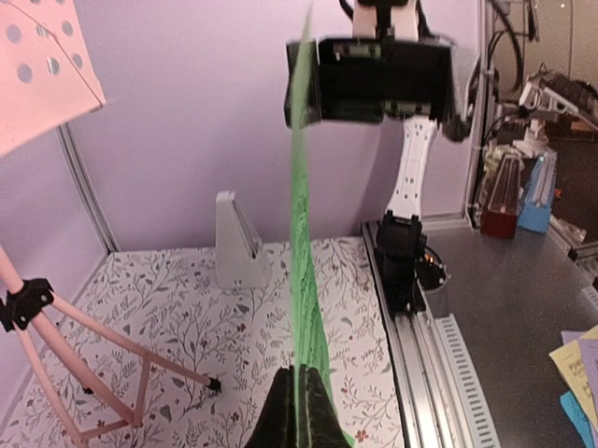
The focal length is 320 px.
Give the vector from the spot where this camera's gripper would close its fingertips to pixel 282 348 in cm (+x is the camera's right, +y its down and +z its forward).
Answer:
(-2.3, 16.7, 41.9)

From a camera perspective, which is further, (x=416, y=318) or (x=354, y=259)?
(x=354, y=259)

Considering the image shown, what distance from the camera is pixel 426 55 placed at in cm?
18.9

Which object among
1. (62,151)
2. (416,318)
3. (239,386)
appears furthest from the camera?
(62,151)

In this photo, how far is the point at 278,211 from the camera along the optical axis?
790 mm

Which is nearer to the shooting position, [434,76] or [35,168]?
[434,76]

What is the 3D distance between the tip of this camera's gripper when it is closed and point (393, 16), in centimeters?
28.4

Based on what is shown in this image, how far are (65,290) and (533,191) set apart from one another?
1220mm

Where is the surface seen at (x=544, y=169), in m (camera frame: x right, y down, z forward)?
(0.628, -0.128, 0.632)

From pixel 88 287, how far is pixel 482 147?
1044 mm

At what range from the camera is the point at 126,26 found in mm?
556

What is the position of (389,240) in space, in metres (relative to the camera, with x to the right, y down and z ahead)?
(0.160, 0.035, 0.532)

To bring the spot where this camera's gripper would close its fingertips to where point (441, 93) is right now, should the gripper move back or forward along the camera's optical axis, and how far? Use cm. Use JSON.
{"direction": "forward", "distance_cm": 11.6}

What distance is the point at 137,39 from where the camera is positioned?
1.884ft

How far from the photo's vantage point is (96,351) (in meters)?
0.516

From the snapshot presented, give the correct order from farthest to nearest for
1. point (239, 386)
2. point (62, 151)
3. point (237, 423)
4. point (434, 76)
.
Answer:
point (62, 151)
point (239, 386)
point (237, 423)
point (434, 76)

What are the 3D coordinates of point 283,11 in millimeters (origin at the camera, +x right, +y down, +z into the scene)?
(-25, -421, 551)

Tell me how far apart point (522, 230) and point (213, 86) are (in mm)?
835

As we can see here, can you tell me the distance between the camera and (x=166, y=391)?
447 mm

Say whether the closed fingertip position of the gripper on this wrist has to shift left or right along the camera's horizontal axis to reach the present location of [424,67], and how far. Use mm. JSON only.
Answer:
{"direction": "right", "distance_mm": 90}

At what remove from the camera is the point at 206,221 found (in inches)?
32.01

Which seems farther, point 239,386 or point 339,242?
point 339,242

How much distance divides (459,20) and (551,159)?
16.13 inches

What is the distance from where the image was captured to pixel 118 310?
61.9 centimetres

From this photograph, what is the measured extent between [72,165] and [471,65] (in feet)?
2.953

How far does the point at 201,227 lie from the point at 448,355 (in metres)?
0.655

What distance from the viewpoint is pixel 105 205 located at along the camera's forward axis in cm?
80.1
